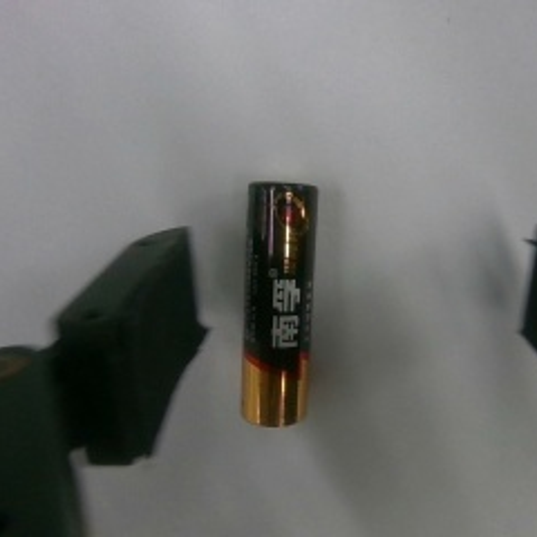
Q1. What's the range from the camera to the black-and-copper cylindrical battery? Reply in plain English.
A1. Looks like 9.2 centimeters.

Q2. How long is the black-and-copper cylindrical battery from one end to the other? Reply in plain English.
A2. Around 4.9 centimeters, longest side.

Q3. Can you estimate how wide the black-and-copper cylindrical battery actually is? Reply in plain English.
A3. 1.3 centimeters wide.

